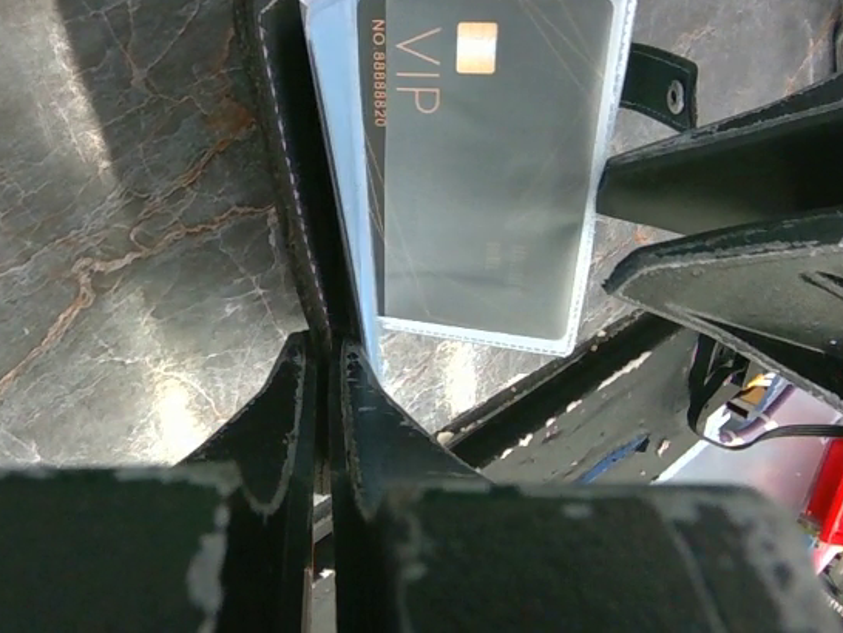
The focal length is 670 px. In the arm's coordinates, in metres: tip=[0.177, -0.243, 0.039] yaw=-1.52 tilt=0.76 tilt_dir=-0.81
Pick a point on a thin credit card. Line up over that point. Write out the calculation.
Thin credit card: at (479, 65)
Going straight down, the gripper lands at: (250, 294)
Error right in the picture ≈ 0.036 m
Error up in the picture ≈ 0.059 m
Picture right, in the arm's axes = (cos(yaw), sin(yaw)) = (cos(-1.52), sin(-1.52)) = (0.051, -0.999)
Picture up, in the arm's axes = (-sin(yaw), cos(yaw)) = (0.999, 0.051)
Move = error right × picture right + error up × picture up = 0.036 × (0.051, -0.999) + 0.059 × (0.999, 0.051) = (0.061, -0.033) m
Goal = tip + move = (0.177, -0.243) + (0.061, -0.033) = (0.238, -0.276) m
Distance to move = √(0.061² + (-0.033)²) = 0.069 m
Lined up to begin with (within 0.02 m)? 0.069 ≥ 0.02, so no
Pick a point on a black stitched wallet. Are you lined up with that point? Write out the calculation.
Black stitched wallet: at (656, 85)
Going straight down, the gripper lands at: (250, 294)
Error right in the picture ≈ 0.121 m
Error up in the picture ≈ 0.047 m
Picture right, in the arm's axes = (cos(yaw), sin(yaw)) = (cos(-1.52), sin(-1.52)) = (0.051, -0.999)
Picture up, in the arm's axes = (-sin(yaw), cos(yaw)) = (0.999, 0.051)
Move = error right × picture right + error up × picture up = 0.121 × (0.051, -0.999) + 0.047 × (0.999, 0.051) = (0.053, -0.118) m
Goal = tip + move = (0.177, -0.243) + (0.053, -0.118) = (0.230, -0.361) m
Distance to move = √(0.053² + (-0.118)²) = 0.129 m
Lined up (within 0.02 m)? 0.129 ≥ 0.02, so no
